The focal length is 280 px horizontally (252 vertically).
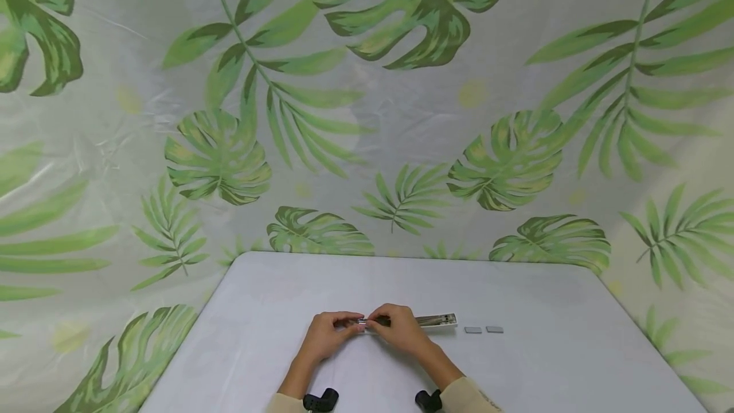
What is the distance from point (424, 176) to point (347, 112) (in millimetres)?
219

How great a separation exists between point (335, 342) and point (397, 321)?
0.135m

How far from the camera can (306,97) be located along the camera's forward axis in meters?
0.519

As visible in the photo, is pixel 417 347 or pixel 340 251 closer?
pixel 417 347

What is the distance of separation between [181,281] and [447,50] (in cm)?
69.3

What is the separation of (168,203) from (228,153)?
0.160 m

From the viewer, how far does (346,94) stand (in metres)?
0.497

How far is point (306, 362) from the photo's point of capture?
49.9 centimetres

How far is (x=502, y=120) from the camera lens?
53.2 centimetres

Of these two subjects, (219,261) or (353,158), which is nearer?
(353,158)

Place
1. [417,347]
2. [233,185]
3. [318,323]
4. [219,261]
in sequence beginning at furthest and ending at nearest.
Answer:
[219,261]
[233,185]
[318,323]
[417,347]

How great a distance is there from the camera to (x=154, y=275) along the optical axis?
0.501 meters

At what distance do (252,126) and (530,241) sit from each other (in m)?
0.738

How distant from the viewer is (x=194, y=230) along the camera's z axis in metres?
0.617

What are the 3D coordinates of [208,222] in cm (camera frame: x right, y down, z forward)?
(-37.4, 3.9, 67.8)

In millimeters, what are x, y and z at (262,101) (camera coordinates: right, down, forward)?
(-193, -230, 538)

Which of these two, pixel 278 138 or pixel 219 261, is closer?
pixel 278 138

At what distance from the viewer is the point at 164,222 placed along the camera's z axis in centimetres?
53.6

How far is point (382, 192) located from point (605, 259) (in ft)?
1.991

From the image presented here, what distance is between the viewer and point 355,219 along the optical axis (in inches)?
27.37

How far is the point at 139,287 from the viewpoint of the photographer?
18.36 inches

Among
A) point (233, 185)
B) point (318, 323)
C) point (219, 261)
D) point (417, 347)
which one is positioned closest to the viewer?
point (417, 347)

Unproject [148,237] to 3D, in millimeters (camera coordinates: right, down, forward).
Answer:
(-375, 57, 487)
